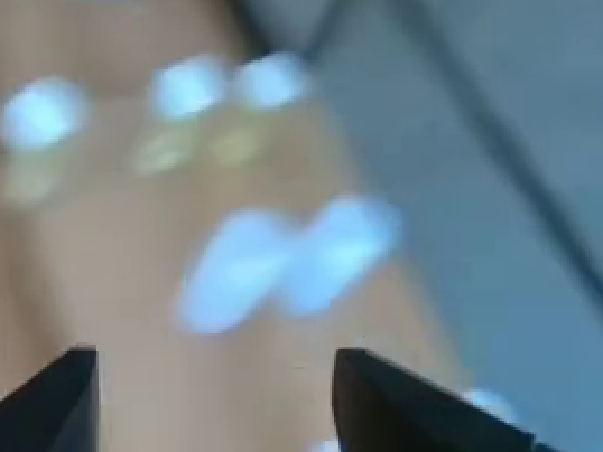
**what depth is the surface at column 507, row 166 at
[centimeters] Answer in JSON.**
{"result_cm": 196.8}

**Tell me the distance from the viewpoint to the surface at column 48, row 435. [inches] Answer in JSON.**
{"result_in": 2.8}

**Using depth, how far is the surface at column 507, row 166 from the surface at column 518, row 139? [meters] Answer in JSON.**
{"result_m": 0.116}

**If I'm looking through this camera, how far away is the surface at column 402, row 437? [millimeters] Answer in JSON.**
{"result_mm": 86}

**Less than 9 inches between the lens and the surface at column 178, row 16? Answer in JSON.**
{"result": false}

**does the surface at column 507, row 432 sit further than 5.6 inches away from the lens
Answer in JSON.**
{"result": false}

